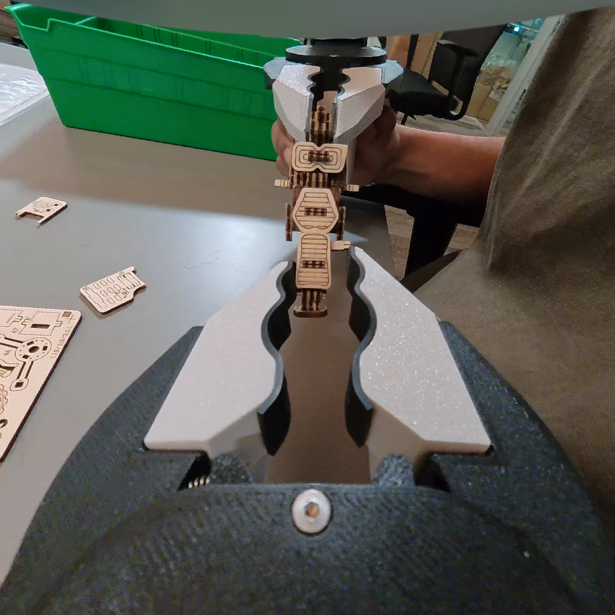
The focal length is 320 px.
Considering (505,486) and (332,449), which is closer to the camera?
(505,486)

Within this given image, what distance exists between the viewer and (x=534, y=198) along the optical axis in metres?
0.17

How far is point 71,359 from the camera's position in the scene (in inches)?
7.64

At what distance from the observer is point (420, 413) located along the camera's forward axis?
0.229 feet

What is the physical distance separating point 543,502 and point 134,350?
0.687 ft

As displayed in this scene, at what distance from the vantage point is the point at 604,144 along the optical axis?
12.9cm

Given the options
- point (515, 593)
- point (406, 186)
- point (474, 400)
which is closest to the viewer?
point (515, 593)

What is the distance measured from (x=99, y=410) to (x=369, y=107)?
0.21 meters

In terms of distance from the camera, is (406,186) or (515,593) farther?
(406,186)

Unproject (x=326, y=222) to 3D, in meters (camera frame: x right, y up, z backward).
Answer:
(0.009, 0.037, -0.138)

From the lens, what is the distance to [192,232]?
28.9 centimetres

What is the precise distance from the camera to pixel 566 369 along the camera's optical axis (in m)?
0.14

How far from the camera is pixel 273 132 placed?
0.25 metres

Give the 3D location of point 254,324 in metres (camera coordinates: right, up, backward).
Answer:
(-0.015, -0.004, -0.095)

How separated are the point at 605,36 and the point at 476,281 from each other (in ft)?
0.44

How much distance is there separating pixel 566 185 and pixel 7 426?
0.949 ft

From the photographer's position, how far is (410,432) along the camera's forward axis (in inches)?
2.61

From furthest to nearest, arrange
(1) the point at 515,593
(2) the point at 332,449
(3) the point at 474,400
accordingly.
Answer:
(2) the point at 332,449, (3) the point at 474,400, (1) the point at 515,593

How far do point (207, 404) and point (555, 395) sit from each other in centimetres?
14.1

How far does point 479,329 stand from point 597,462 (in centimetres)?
8.9

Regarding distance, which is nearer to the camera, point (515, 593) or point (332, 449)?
point (515, 593)

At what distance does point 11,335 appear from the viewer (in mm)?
195

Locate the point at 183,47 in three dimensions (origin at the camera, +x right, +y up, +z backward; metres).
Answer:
(-0.181, 0.384, -0.461)
